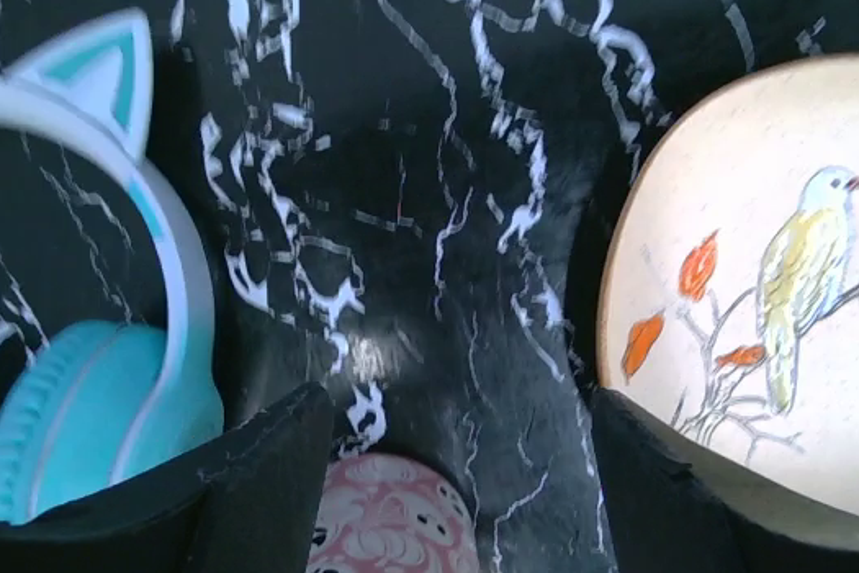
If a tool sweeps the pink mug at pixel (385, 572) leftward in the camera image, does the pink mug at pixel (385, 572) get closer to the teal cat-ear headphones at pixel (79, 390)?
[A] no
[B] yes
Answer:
[B] yes
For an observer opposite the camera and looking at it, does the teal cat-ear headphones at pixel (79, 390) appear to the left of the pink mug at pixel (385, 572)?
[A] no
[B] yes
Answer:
[A] no
